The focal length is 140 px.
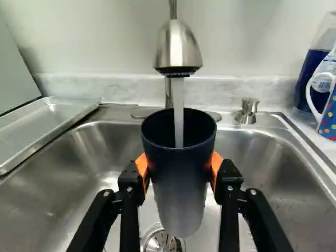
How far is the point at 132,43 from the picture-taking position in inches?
16.66

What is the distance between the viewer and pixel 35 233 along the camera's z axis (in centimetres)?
29.0

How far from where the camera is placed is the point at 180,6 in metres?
0.352

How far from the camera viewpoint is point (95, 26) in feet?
1.374

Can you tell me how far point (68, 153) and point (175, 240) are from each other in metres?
0.346

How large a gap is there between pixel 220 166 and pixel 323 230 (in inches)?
9.04

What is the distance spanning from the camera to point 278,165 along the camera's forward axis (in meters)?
0.294

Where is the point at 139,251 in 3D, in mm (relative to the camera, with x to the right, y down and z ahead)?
(-17, 75, 81)

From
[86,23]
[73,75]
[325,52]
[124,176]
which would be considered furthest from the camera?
[73,75]

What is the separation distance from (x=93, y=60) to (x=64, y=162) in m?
0.329

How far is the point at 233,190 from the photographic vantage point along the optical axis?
0.115 meters

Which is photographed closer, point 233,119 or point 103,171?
point 233,119

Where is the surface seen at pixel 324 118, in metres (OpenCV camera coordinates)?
(0.343, -0.016, 0.269)

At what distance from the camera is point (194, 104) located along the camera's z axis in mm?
451

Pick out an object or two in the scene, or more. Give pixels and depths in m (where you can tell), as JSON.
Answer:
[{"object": "drain", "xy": [160, 245], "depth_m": 0.318}, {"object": "cup", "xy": [179, 171]}, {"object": "tray", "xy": [41, 128], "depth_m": 0.438}, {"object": "faucet", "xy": [178, 48], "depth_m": 0.129}]

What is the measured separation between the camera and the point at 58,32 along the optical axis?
0.449m

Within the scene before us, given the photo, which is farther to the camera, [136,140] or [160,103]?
[160,103]

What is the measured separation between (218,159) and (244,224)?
0.322 meters
